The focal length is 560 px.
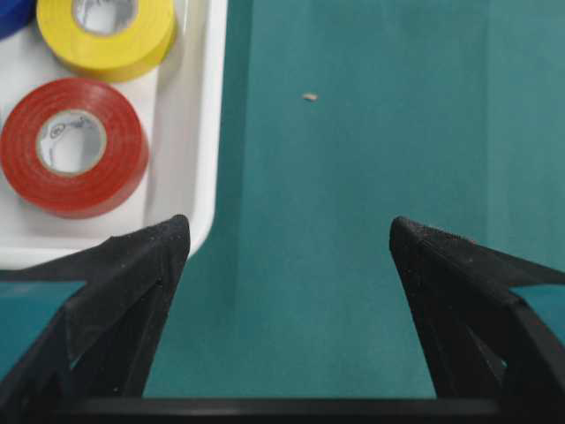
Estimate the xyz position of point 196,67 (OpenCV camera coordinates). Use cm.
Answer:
(-4.3, -7.8, 31.1)

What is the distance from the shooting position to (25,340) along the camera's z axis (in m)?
0.090

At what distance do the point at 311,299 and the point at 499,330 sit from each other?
0.665ft

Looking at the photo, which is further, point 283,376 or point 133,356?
point 283,376

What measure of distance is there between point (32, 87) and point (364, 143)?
0.634 feet

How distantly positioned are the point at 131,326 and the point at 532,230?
251 mm

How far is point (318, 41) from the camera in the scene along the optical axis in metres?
0.336

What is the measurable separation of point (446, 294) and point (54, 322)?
8.0 centimetres

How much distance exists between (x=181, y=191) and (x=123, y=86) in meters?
0.079

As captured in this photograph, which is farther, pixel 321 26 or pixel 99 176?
pixel 321 26

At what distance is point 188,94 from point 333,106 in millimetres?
83

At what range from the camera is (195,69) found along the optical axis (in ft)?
1.027

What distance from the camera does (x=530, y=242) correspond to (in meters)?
0.309

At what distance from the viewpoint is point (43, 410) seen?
86 mm

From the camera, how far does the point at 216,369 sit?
0.945 ft

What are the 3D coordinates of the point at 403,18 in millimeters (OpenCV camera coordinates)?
(79, -116, 342)

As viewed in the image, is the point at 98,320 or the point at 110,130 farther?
the point at 110,130

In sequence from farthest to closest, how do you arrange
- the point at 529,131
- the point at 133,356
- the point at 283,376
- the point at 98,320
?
the point at 529,131, the point at 283,376, the point at 133,356, the point at 98,320

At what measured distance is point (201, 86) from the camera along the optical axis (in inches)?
11.25

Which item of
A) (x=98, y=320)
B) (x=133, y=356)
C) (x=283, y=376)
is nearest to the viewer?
(x=98, y=320)

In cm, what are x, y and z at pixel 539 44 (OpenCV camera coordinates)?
(16.2, -9.9, 33.9)

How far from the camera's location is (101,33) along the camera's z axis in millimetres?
310

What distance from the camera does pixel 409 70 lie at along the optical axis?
33.3cm
